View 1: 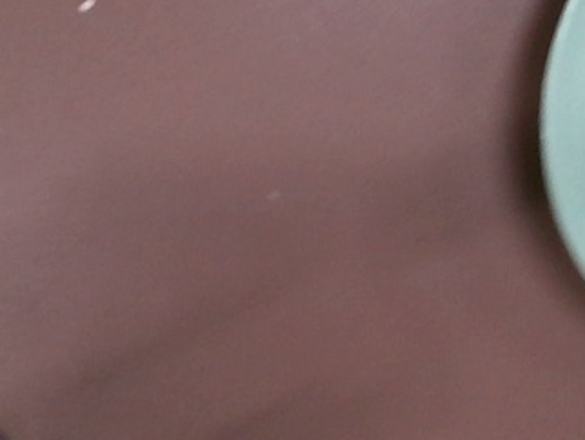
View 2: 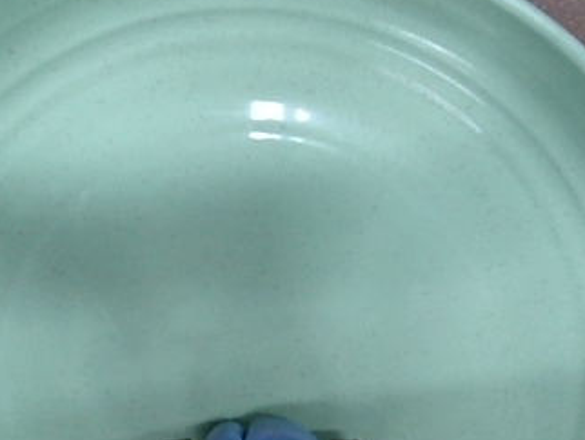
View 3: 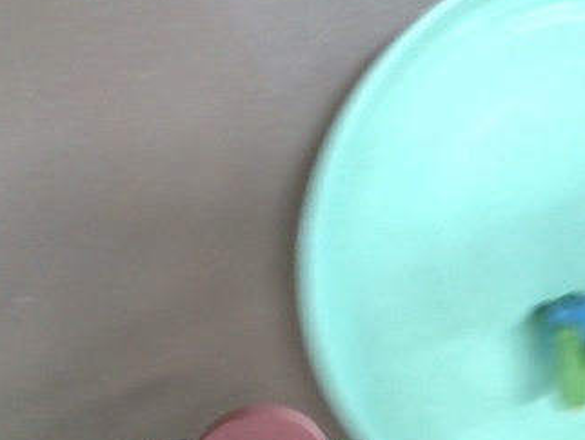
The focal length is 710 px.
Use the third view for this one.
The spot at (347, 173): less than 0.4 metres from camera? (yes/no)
yes
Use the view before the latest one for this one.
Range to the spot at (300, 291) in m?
~0.157 metres
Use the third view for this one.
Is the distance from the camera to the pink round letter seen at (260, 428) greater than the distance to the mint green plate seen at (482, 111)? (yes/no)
no
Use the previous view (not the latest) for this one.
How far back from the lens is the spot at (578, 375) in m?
~0.155 metres
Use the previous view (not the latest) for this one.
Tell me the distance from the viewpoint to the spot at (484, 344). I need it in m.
~0.157 metres
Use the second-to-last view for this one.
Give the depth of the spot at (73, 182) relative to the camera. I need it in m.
~0.154 metres
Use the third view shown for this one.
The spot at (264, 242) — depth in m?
~0.241 metres
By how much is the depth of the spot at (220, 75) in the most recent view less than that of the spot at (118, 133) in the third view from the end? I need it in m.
0.037 metres
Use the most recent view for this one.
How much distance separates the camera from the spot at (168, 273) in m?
~0.242 metres
